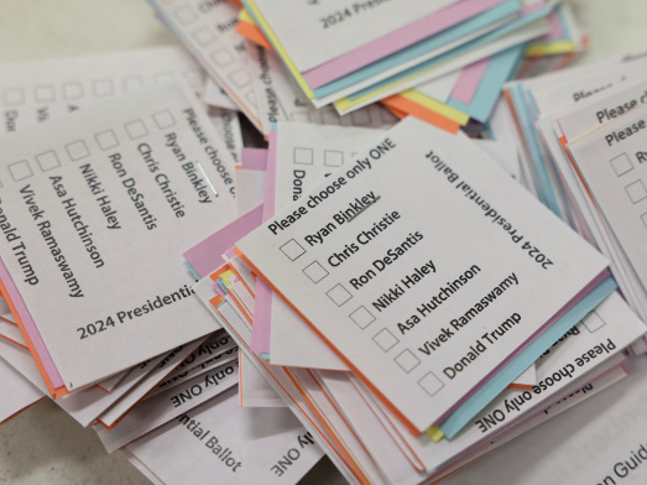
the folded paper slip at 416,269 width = 109 mm.
